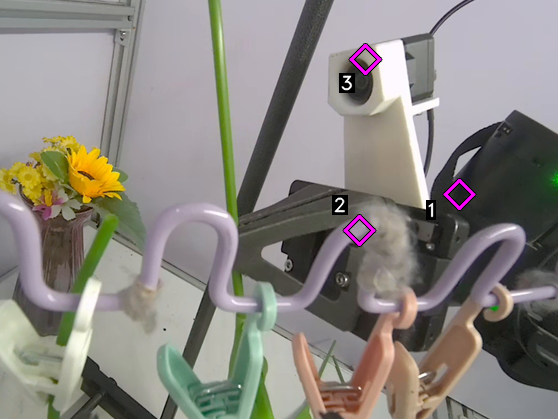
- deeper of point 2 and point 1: point 1
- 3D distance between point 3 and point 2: 8 centimetres
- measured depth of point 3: 20 centimetres
